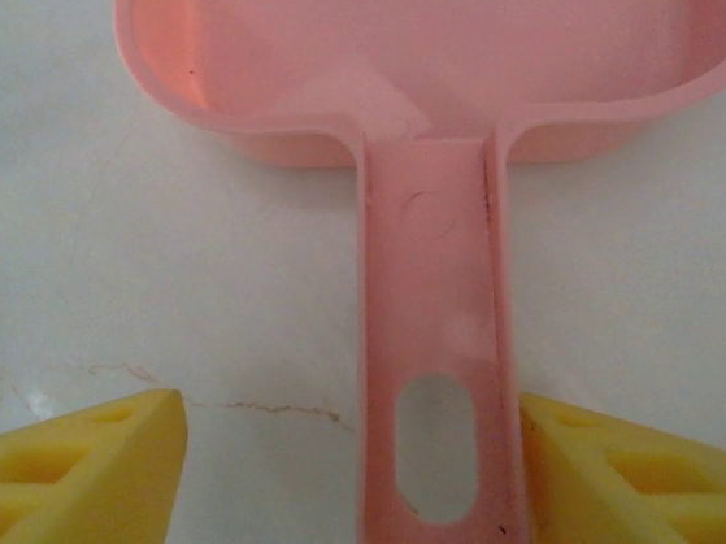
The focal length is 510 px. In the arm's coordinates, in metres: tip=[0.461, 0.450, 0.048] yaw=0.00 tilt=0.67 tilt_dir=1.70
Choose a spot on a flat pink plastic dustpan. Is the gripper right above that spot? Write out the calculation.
Flat pink plastic dustpan: pixel (442, 38)
Going straight down, the gripper lands at: (353, 396)
Gap right in the image ≈ 0.024 m
Gap up in the image ≈ 0.090 m
Image right, in the arm's axes = (cos(yaw), sin(yaw)) = (cos(0.00), sin(0.00)) = (1.000, 0.000)
Image up, in the arm's axes = (-sin(yaw), cos(yaw)) = (0.000, 1.000)
Move = gap right × image right + gap up × image up = 0.024 × (1.000, 0.000) + 0.090 × (0.000, 1.000) = (0.024, 0.090) m
Target = tip + move = (0.461, 0.450) + (0.024, 0.090) = (0.485, 0.540) m
Distance to move = √(0.024² + 0.090²) = 0.093 m
Lined up (within 0.02 m)? 0.093 ≥ 0.02, so no
